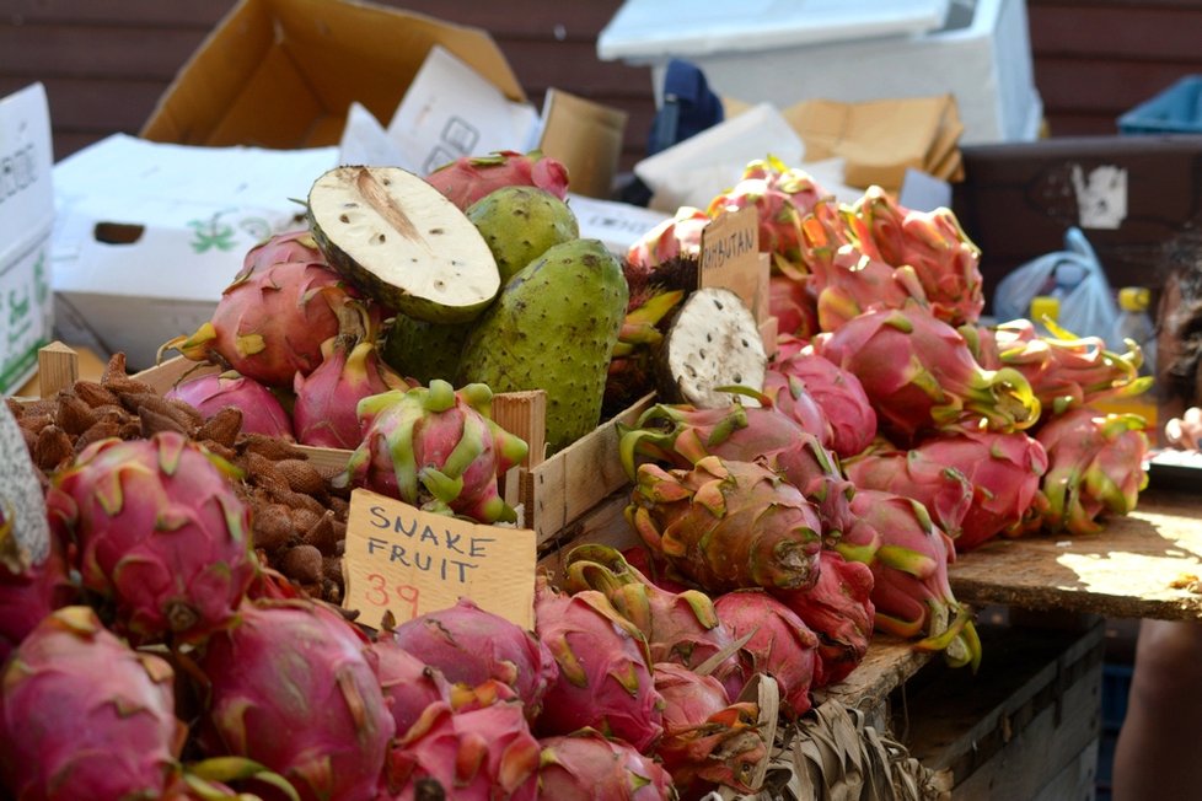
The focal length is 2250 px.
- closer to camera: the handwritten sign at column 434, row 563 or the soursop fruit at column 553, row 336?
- Closer: the handwritten sign
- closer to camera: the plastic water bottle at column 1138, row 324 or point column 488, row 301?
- Closer: point column 488, row 301
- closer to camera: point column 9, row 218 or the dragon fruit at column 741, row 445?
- Closer: the dragon fruit at column 741, row 445
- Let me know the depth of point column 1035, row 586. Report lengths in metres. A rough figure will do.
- 1.44 m, roughly.
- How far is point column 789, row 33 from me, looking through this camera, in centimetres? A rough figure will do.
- Estimated at 273 cm.
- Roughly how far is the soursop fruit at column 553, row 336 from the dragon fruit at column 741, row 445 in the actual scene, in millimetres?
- About 128 mm apart.
